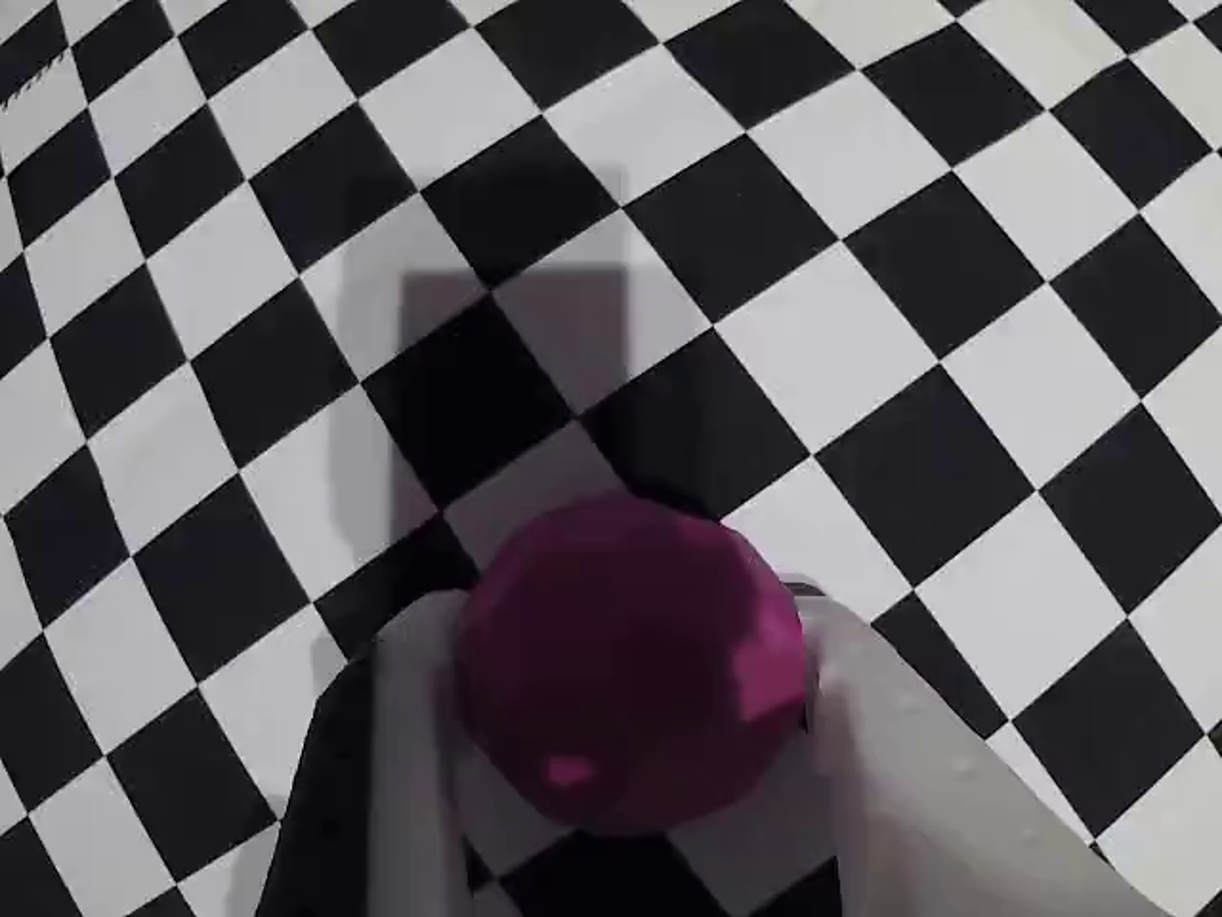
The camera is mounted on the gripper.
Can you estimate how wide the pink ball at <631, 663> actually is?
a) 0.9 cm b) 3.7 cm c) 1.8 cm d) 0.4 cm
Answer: b) 3.7 cm
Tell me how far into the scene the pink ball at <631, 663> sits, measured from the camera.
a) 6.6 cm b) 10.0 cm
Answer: b) 10.0 cm
